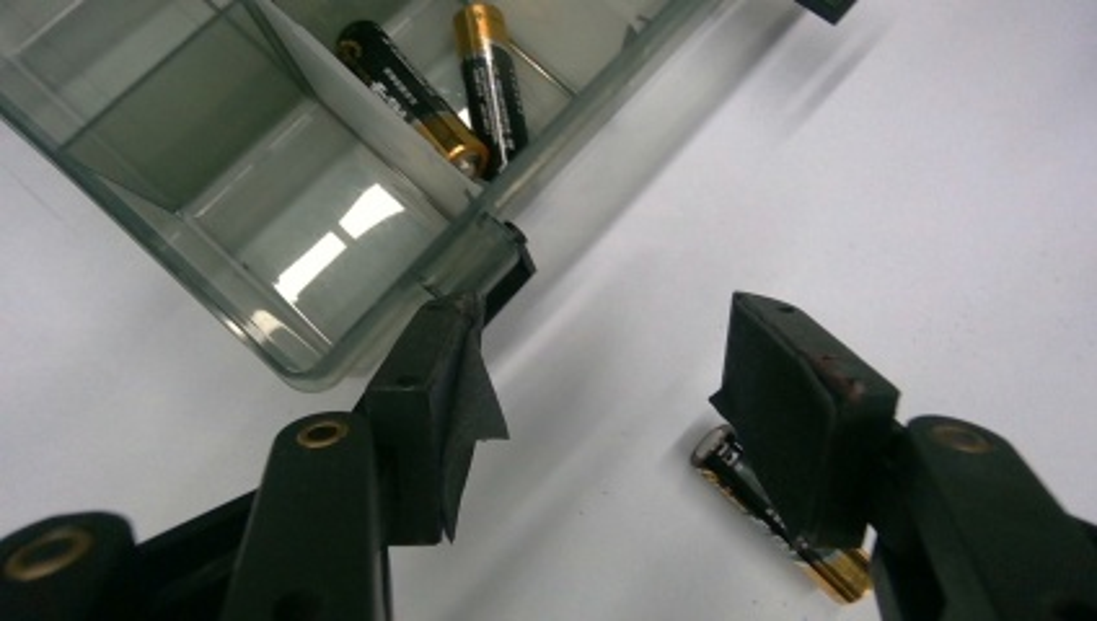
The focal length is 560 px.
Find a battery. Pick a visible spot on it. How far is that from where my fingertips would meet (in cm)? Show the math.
Where the fingertips would meet: pixel (597, 348), depth: about 11.4 cm
Battery: pixel (490, 73), depth: about 14.0 cm
Ahead = object depth - fingertip depth = 14.0 - 11.4 = 2.6 cm
Right of the fingertips: about -2.4 cm
Down from the fingertips: about -6.7 cm
Distance = sqrt(ahead^2 + right^2 + down^2) = sqrt(2.6^2 + (-2.4)^2 + (-6.7)^2) = 7.6 cm
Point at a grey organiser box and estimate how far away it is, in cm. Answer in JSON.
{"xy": [192, 104], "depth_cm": 12.0}
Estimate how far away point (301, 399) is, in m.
0.139
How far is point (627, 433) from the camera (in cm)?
14.4
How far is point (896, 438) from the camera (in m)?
0.066
